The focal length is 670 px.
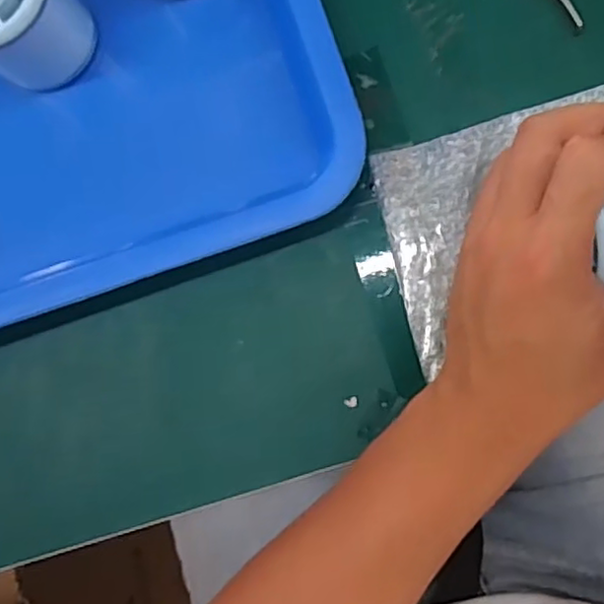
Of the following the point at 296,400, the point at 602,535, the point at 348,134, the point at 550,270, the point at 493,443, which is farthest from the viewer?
the point at 602,535

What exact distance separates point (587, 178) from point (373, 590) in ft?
0.587

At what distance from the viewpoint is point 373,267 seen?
32.0 cm

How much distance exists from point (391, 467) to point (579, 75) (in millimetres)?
202

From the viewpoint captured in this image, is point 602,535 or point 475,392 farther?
point 602,535

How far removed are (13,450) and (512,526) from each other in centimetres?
30.5

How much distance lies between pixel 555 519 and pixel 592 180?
0.297 metres

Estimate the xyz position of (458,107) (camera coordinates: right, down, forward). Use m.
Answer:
(0.076, -0.094, 0.314)

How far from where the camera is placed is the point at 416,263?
0.315 metres

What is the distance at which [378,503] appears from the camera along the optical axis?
0.924ft

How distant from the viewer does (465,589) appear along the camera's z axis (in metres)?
0.412

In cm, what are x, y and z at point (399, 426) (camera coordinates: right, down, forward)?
(4.3, 5.4, 29.5)

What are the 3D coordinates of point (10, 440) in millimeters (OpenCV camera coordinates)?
(-139, 66, 347)

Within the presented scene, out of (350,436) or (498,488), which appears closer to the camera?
(498,488)

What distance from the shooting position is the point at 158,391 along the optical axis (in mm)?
339

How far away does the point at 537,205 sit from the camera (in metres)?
0.236

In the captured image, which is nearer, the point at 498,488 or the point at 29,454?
the point at 498,488

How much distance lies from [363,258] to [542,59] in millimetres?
130

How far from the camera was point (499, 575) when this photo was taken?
0.431m

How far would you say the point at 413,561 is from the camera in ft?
0.897

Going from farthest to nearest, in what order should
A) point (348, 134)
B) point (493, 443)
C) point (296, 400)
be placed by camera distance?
1. point (296, 400)
2. point (348, 134)
3. point (493, 443)

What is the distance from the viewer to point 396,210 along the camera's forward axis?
318mm

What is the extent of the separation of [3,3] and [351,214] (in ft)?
0.567
